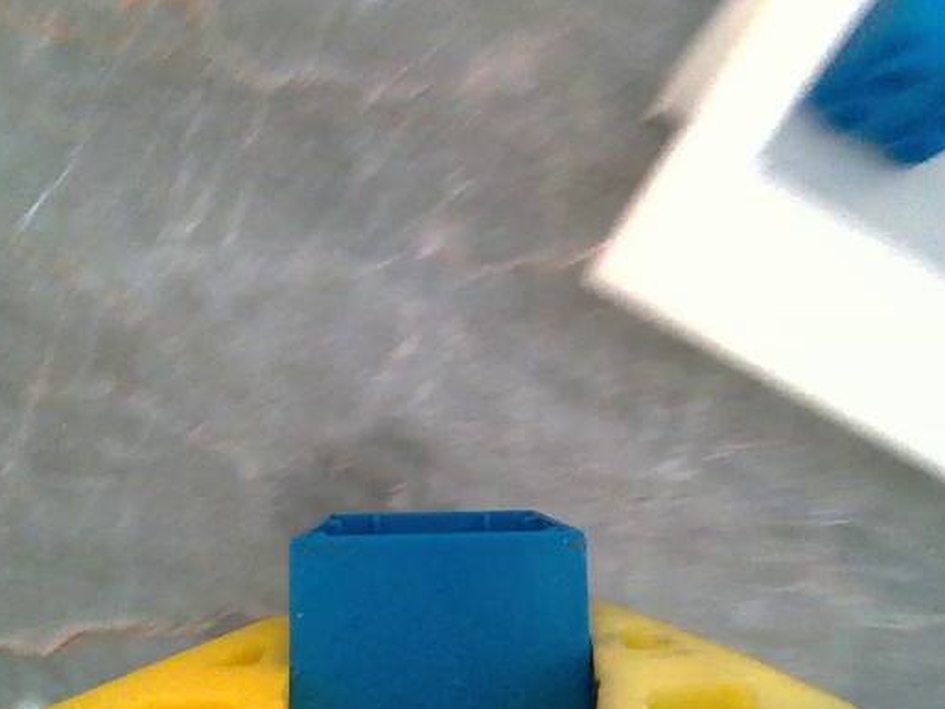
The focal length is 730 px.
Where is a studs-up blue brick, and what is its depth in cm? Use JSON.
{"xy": [444, 687], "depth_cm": 7.3}
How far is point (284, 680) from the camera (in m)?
0.072
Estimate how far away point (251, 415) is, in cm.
14.4
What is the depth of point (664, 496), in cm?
15.1
